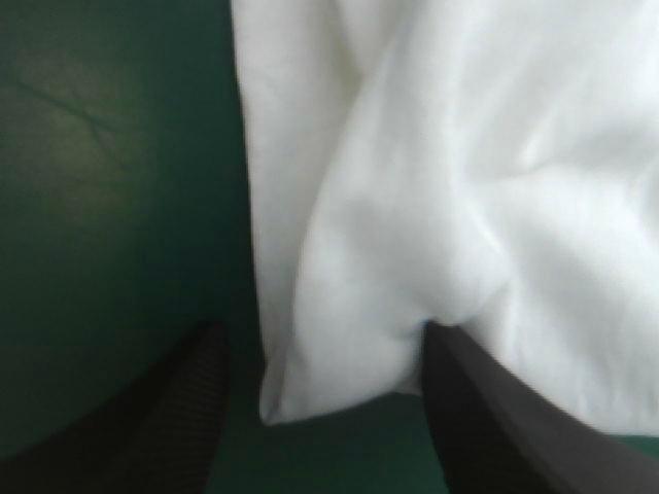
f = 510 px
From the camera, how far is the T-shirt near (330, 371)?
About 0.112 metres
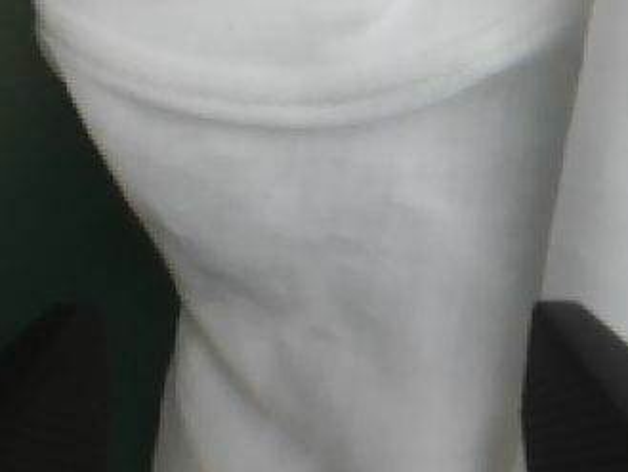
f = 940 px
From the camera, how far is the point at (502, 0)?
About 0.149 metres
